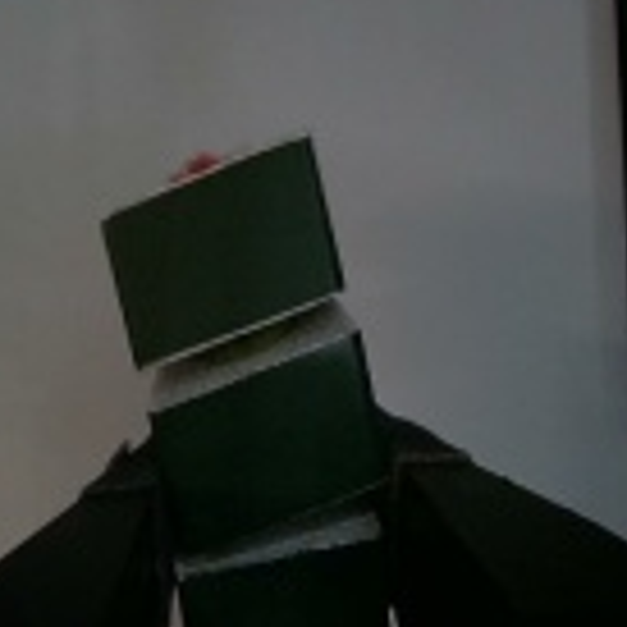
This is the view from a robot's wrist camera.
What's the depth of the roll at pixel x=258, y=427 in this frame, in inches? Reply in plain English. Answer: From where the picture was taken, the roll at pixel x=258, y=427 is about 4.5 in away.
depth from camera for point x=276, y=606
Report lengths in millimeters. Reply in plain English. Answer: From the lens, point x=276, y=606 is about 114 mm away.
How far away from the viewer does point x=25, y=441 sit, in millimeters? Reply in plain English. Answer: Looking through the camera, point x=25, y=441 is about 254 mm away.
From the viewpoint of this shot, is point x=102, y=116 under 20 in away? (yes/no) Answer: yes
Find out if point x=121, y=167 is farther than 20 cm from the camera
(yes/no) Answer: yes
